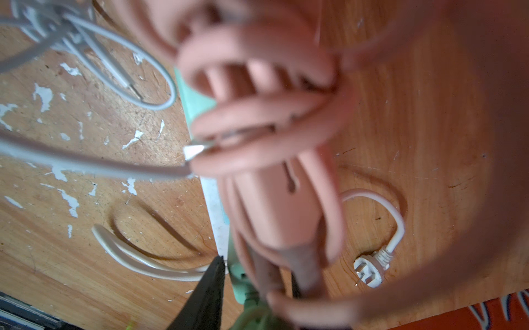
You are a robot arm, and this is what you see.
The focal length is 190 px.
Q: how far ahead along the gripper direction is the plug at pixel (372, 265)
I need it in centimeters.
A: 7.6 centimeters along the approach axis.
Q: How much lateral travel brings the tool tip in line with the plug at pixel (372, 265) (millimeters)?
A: About 133 millimeters right, I think.
